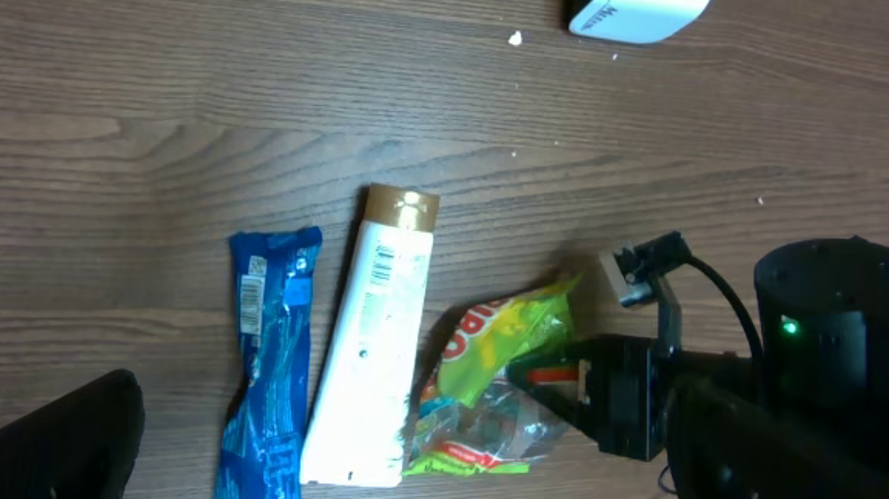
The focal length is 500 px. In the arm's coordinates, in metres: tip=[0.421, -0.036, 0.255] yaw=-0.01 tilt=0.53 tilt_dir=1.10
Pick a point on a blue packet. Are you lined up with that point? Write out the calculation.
Blue packet: at (275, 257)
Where the gripper would land: (306, 279)
Offset right in the picture ≈ -0.019 m
Offset up in the picture ≈ 0.013 m
Picture right, in the arm's axes = (cos(yaw), sin(yaw)) = (cos(-0.01), sin(-0.01)) = (1.000, -0.010)
Picture up, in the arm's axes = (-sin(yaw), cos(yaw)) = (0.010, 1.000)
Move = offset right × picture right + offset up × picture up = -0.019 × (1.000, -0.010) + 0.013 × (0.010, 1.000) = (-0.019, 0.013) m
Target = tip + move = (0.421, -0.036) + (-0.019, 0.013) = (0.402, -0.023) m
Distance to move = √((-0.019)² + 0.013²) = 0.023 m
Lined up (within 0.02 m)? 0.023 ≥ 0.02, so no
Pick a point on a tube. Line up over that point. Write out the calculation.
Tube: at (353, 445)
Where the gripper would land: (306, 279)
Offset right in the picture ≈ 0.034 m
Offset up in the picture ≈ -0.118 m
Picture right, in the arm's axes = (cos(yaw), sin(yaw)) = (cos(-0.01), sin(-0.01)) = (1.000, -0.010)
Picture up, in the arm's axes = (-sin(yaw), cos(yaw)) = (0.010, 1.000)
Move = offset right × picture right + offset up × picture up = 0.034 × (1.000, -0.010) + (-0.118) × (0.010, 1.000) = (0.033, -0.118) m
Target = tip + move = (0.421, -0.036) + (0.033, -0.118) = (0.454, -0.154) m
Distance to move = √(0.033² + (-0.118)²) = 0.123 m
Already lined up (within 0.02 m)? 0.123 ≥ 0.02, so no
